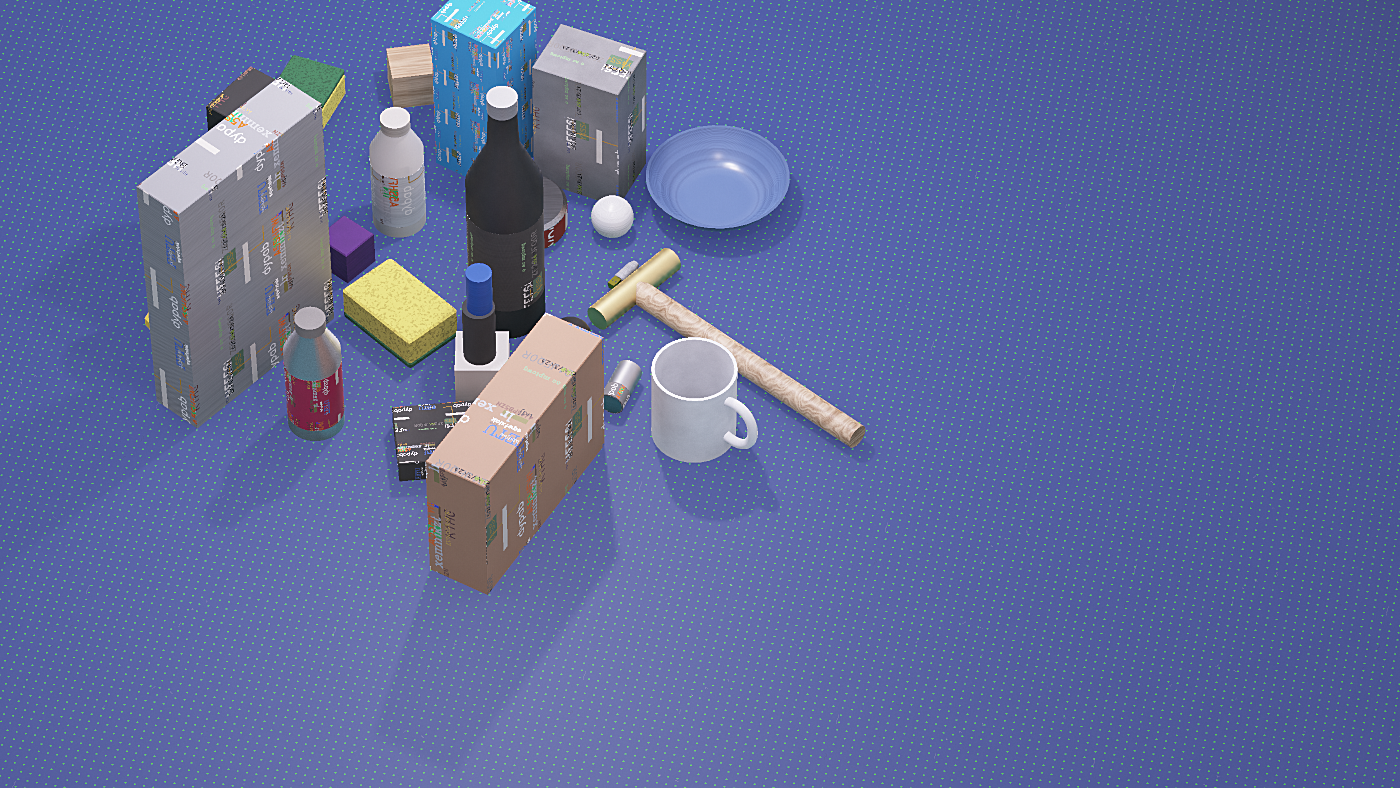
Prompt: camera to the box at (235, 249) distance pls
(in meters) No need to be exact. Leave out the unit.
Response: 5.3

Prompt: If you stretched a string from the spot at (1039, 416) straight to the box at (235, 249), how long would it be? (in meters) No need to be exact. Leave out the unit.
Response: 0.8

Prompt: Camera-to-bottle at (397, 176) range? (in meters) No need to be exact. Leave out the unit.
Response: 5.5

